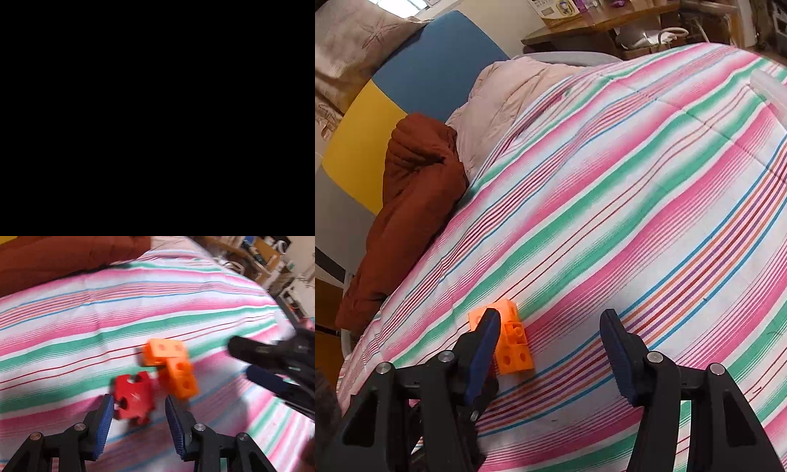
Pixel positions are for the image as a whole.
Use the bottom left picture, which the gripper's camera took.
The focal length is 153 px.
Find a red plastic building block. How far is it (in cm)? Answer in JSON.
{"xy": [134, 399], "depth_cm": 12.3}
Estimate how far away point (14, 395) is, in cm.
10.4
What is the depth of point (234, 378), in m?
0.169
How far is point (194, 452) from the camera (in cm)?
6.3
